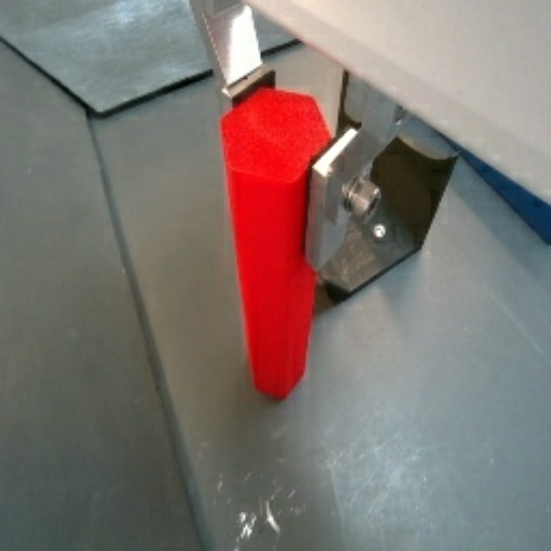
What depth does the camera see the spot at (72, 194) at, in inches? Roughly 11.0 inches
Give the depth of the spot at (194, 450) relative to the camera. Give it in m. Roughly 0.217 meters
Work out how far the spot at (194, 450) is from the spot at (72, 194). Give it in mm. Roughly 189 millimeters
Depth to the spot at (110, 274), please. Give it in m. Roughly 0.256 meters
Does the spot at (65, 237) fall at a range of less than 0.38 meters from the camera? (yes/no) Yes
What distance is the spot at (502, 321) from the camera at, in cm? Roughly 25.0 centimeters
